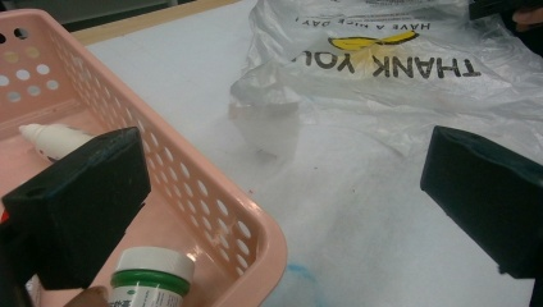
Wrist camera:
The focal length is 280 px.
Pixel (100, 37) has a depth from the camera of 40.1 cm.
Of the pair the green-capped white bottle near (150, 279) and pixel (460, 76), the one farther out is pixel (460, 76).
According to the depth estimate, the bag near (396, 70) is 34.8 cm from the camera.
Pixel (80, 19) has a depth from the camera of 139.0 cm.
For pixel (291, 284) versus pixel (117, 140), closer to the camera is pixel (117, 140).
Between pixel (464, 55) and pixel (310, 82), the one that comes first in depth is pixel (310, 82).
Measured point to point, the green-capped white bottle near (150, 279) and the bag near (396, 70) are 34.7 cm apart.
